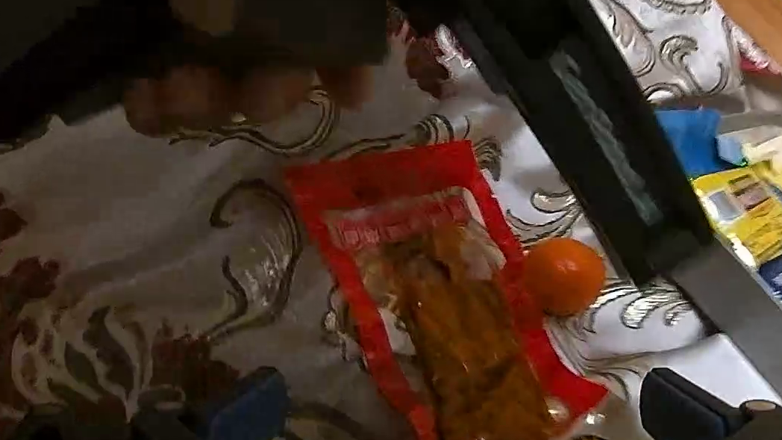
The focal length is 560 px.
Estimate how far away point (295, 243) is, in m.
0.197
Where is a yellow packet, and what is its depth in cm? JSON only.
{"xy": [742, 207], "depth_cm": 24.9}
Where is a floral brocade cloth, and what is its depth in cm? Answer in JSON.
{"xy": [95, 267], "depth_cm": 15.6}
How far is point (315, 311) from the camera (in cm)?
18.4
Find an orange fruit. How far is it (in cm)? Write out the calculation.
Pixel: (563, 271)
Edges: (564, 237), (564, 315)
Size in the image = 315 - 237 = 78 px
Real size: about 3.3 cm
Depth = focal length * real size / size in the image = 560 * 3.3 / 78 = 23.7 cm
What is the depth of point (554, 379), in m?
0.178
